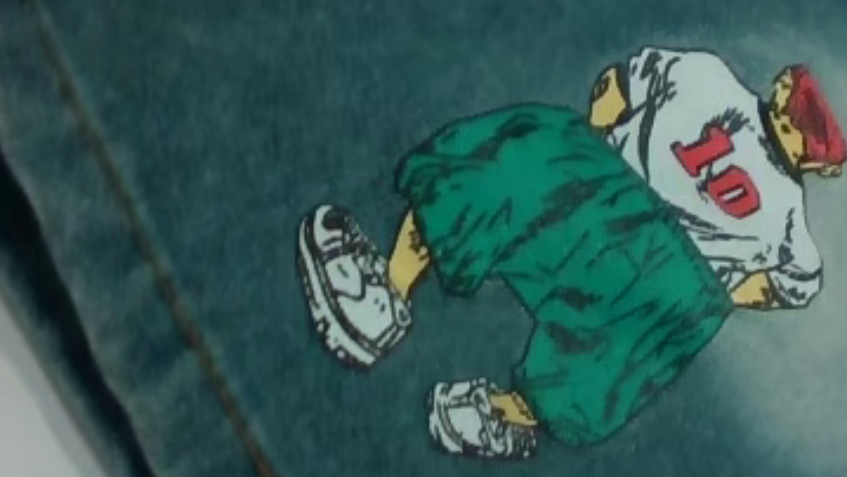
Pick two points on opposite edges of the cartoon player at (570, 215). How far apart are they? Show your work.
Physical size ≈ 5.6 cm
Edge pixels: (503, 109), (673, 376)
Size in pixels = √((673 − 503)² + (376 − 109)²) = 317 px
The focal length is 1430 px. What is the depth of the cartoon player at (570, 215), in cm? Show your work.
Distance = focal length × physical size ÷ size in pixels = 1430 × 5.6 ÷ 317 = 25.3 cm
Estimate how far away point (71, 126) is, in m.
0.187
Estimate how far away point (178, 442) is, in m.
0.187
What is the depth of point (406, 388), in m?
0.215
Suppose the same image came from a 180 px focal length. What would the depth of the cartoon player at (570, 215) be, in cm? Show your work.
Distance = focal length × physical size ÷ size in pixels = 180 × 5.6 ÷ 317 = 3.2 cm
